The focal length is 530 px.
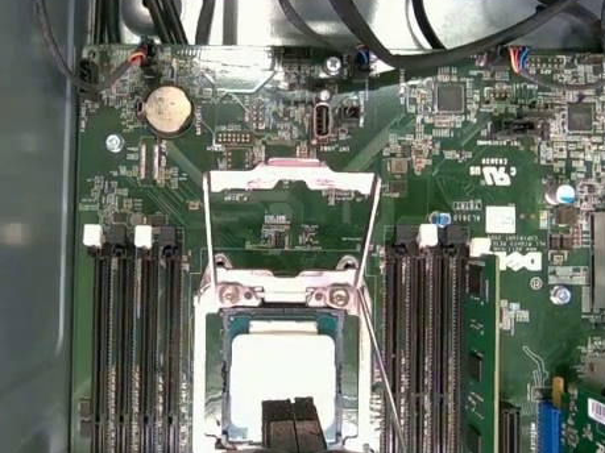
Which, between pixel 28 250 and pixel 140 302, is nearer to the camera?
pixel 28 250

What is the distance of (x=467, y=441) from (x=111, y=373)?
5.95 inches

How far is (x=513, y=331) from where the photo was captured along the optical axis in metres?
0.235

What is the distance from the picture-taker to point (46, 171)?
193mm

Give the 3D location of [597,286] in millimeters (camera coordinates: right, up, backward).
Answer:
(127, -26, -235)

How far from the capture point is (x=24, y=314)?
17.7cm

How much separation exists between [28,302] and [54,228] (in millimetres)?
35

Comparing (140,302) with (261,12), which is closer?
(140,302)

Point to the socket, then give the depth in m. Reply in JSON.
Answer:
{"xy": [227, 375], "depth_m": 0.219}

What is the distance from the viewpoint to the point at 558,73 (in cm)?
23.7

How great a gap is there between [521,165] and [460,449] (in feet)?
0.409

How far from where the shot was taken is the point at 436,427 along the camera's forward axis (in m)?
0.229

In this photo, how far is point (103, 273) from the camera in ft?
0.708

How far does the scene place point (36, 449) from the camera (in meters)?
0.193

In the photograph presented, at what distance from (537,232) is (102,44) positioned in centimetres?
20.8

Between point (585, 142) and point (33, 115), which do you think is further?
point (585, 142)

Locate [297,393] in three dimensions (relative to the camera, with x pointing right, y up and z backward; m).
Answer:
(-0.002, -0.068, -0.217)

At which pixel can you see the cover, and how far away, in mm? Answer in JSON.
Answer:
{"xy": [290, 170], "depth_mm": 175}

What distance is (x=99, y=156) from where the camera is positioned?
0.722 feet
